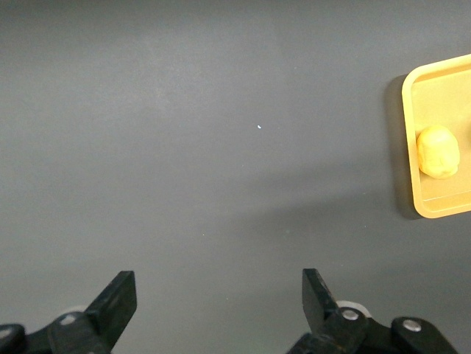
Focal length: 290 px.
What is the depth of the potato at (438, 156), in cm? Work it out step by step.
True span ≈ 9.1 cm
Edge pixels: (436, 125), (441, 179)
Span in the image = √((441 - 436)² + (179 - 125)²) = 54 px
Depth = focal length × true span / span in the image = 290 × 9.1 / 54 = 48.9 cm
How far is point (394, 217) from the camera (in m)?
0.539
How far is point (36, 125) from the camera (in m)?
0.502
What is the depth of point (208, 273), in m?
0.563
